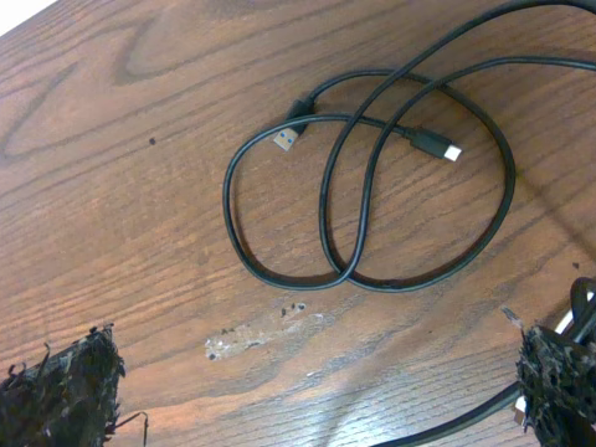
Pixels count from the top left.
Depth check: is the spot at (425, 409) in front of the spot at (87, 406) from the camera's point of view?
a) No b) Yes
a
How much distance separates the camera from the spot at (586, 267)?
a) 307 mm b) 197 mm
b
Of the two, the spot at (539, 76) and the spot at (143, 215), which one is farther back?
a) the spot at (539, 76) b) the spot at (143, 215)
b
